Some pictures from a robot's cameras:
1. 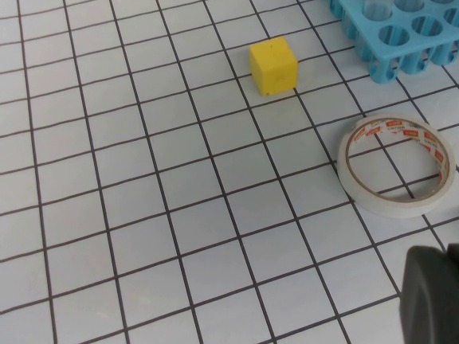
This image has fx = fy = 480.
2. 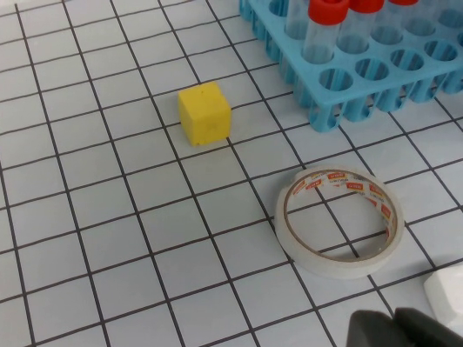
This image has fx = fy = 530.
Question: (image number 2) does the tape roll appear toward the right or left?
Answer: right

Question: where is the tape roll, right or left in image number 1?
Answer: right

